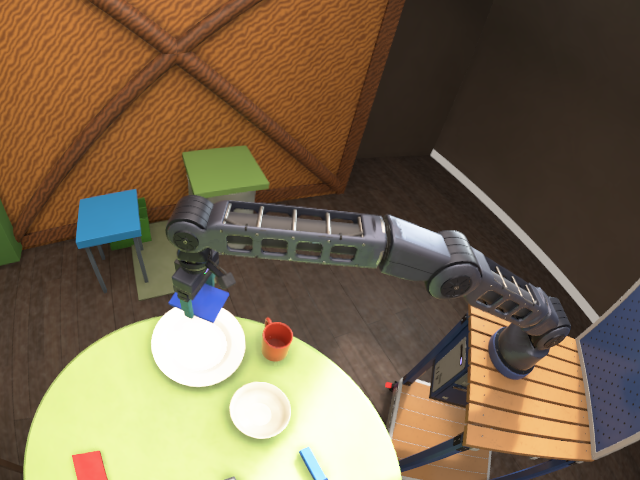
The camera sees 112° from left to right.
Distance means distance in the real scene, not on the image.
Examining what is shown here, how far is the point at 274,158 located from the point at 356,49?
97.9 cm

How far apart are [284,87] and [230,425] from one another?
1902 mm

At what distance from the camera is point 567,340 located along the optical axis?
1086 mm

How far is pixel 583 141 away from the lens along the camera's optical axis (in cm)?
242.5

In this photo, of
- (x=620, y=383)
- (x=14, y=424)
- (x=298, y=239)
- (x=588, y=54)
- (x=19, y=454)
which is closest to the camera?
(x=298, y=239)

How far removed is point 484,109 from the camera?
11.122ft

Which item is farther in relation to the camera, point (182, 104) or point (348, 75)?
point (348, 75)

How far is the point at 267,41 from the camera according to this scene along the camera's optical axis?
1671mm

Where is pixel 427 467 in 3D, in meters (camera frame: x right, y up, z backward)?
(0.510, -1.078, -1.240)

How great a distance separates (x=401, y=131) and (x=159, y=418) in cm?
353.9

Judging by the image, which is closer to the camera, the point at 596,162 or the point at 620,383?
the point at 620,383

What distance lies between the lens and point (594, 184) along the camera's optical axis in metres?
2.42

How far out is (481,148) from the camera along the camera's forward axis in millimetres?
3574

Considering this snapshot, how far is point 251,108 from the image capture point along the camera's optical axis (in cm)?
189.3

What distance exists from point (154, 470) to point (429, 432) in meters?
1.29

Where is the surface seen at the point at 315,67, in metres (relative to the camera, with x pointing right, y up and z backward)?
(-0.029, 1.125, -1.941)

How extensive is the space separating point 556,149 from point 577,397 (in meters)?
2.82

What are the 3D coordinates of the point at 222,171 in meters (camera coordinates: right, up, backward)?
(-0.576, 0.405, -1.856)

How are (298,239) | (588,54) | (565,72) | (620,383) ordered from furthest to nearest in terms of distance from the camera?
1. (565,72)
2. (588,54)
3. (620,383)
4. (298,239)

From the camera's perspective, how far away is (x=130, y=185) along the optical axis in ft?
6.21

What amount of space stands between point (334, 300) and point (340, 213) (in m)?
1.55

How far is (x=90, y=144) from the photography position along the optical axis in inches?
59.50

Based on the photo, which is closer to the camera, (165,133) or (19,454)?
(19,454)
